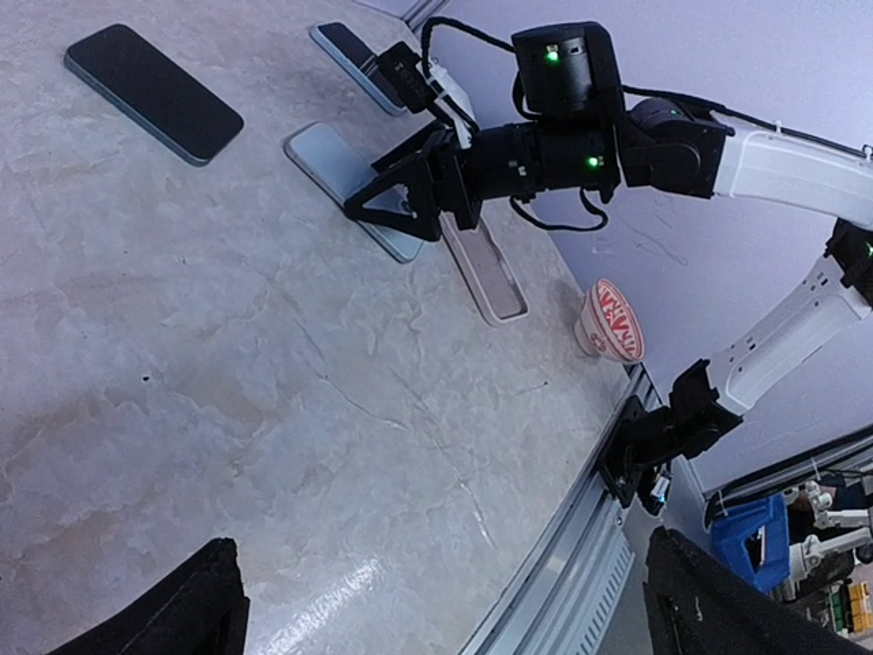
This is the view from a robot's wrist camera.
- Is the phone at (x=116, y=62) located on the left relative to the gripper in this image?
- yes
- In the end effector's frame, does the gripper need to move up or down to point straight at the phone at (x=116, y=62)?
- You'd move up.
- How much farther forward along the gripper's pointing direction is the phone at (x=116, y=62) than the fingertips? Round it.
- 25 cm along the approach axis.
